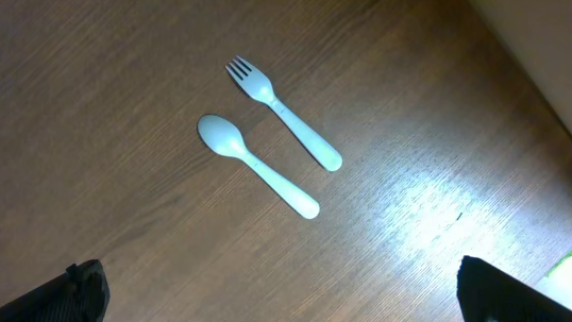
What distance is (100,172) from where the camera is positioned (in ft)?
1.132

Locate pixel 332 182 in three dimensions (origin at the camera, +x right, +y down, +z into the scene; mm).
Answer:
(50, 23, 383)

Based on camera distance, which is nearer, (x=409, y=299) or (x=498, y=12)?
(x=498, y=12)

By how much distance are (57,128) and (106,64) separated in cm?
8.1

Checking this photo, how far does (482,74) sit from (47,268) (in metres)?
0.517

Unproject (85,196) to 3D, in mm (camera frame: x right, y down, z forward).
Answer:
(-206, 36, 346)

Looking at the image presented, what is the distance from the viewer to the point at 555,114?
41.5 cm

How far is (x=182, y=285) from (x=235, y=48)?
259mm

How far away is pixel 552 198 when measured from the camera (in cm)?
42.9

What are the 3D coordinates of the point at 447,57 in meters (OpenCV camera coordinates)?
(0.179, -0.115, 0.387)

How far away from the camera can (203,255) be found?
1.219 ft

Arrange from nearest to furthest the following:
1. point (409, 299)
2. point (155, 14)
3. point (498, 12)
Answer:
point (155, 14)
point (498, 12)
point (409, 299)

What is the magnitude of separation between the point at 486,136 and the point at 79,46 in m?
0.451

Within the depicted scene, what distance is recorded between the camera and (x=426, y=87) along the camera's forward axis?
387 mm

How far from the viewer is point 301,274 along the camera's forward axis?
1.283ft

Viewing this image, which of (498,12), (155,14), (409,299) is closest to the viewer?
(155,14)

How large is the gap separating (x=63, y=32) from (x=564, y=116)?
0.554 m

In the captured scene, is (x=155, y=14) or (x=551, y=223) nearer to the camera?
(x=155, y=14)

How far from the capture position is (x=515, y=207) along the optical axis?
423mm

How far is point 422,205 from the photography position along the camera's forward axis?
0.404m

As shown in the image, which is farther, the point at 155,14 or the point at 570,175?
the point at 570,175

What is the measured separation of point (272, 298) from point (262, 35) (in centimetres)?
28.6

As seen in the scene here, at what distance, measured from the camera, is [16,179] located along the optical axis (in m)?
0.333
